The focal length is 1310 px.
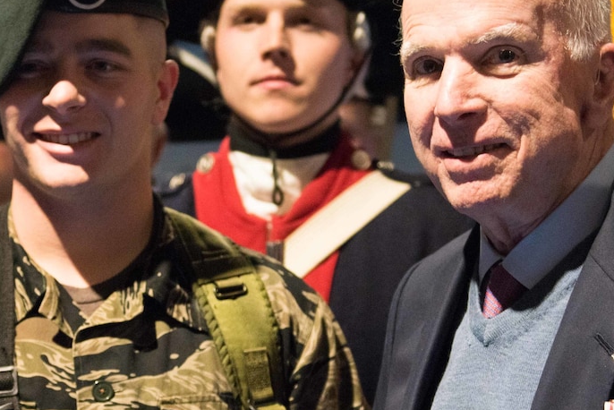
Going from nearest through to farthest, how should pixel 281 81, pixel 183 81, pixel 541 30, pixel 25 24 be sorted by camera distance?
pixel 541 30 < pixel 25 24 < pixel 281 81 < pixel 183 81

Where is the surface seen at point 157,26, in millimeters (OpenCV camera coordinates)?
(-277, -330, 2441)

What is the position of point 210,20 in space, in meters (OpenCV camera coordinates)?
(-0.26, -0.49, 3.50)

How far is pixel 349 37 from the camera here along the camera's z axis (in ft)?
11.2

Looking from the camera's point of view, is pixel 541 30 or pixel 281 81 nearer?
pixel 541 30

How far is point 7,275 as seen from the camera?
2.30 meters

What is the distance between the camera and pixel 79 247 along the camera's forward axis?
2369mm

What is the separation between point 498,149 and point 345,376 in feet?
2.31

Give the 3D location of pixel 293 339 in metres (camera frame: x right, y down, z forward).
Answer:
(-0.03, 0.24, 2.37)

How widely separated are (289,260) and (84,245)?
981 millimetres

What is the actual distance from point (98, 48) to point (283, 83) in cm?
101

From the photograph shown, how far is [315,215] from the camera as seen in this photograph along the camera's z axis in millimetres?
3359

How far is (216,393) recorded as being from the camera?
2.28 m

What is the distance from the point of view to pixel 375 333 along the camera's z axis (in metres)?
3.13

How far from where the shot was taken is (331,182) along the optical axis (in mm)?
3409

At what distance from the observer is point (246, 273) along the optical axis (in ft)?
7.92

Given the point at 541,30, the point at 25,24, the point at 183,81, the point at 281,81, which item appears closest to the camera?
the point at 541,30

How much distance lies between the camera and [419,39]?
6.27 ft

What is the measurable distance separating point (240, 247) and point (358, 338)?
27.6 inches

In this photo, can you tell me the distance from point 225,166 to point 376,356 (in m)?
0.70

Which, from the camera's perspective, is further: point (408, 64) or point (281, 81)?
point (281, 81)

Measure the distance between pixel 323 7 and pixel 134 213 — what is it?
1133mm
